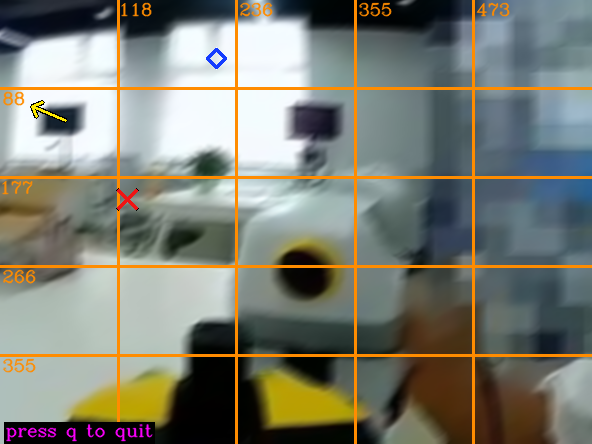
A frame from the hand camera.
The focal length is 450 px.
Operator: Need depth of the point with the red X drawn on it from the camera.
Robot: about 244 centimeters
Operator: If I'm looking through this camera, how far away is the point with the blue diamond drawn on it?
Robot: about 468 centimeters
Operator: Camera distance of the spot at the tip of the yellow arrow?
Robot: about 461 centimeters
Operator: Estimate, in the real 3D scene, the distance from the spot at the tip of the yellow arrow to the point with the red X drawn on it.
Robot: about 334 centimeters
